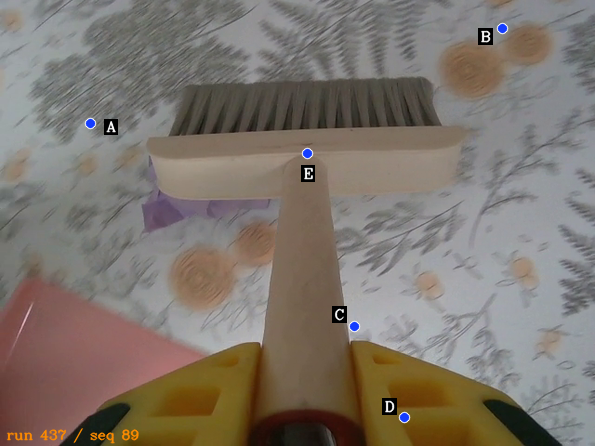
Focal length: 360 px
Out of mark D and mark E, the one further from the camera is mark E.
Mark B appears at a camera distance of 235 mm.
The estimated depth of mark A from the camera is 235 mm.
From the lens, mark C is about 217 mm away.
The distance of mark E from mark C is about 110 mm.
